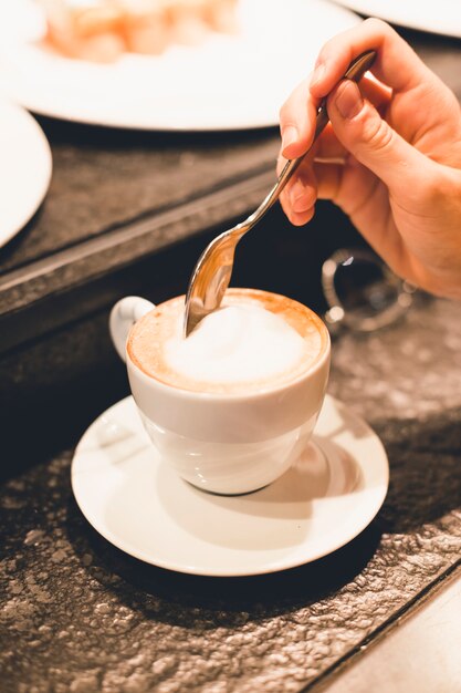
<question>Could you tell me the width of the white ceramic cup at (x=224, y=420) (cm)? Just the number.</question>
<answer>9.1</answer>
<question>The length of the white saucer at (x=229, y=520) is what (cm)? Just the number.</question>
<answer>14.6</answer>
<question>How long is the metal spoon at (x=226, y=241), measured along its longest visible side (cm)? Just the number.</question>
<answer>15.6</answer>
